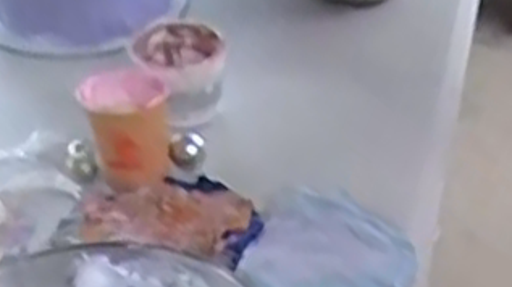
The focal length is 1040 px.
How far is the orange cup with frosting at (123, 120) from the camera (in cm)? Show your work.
Edge pixels: (123, 67), (123, 189)
Physical span ≈ 11.1 cm
Apparent span = 189 - 67 = 122 px
Depth = focal length × physical span / apparent span = 1040 × 11.1 / 122 = 94.6 cm
